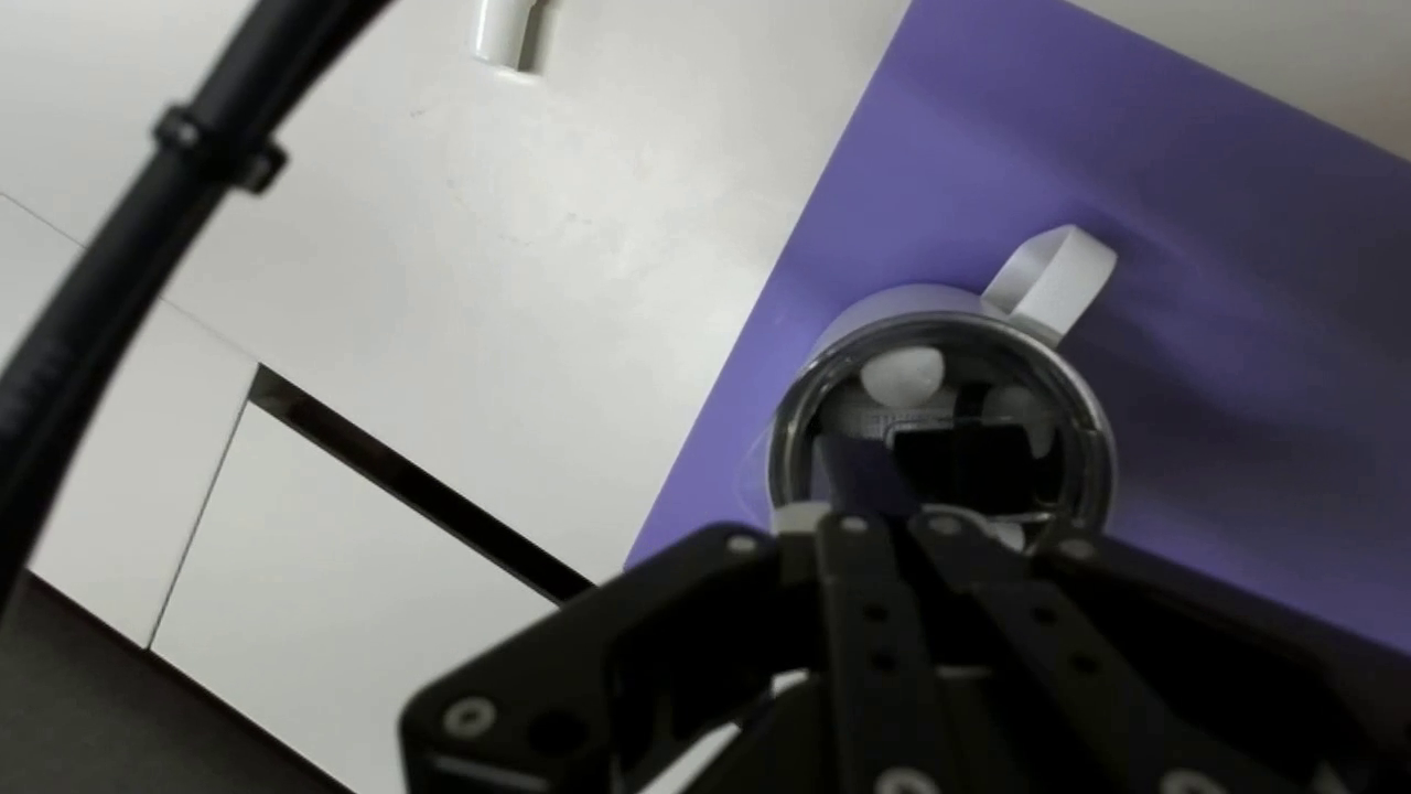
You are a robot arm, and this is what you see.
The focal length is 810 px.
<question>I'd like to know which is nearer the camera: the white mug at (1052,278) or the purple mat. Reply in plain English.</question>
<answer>Pretty sure it's the white mug.</answer>
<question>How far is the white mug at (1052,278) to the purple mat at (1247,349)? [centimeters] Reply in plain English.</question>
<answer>11.4 cm or so.</answer>
